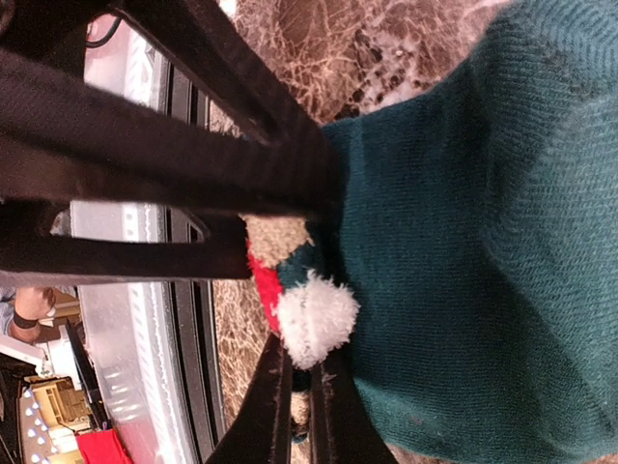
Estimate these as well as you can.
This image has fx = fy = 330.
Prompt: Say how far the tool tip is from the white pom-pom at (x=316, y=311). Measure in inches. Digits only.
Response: 0.6

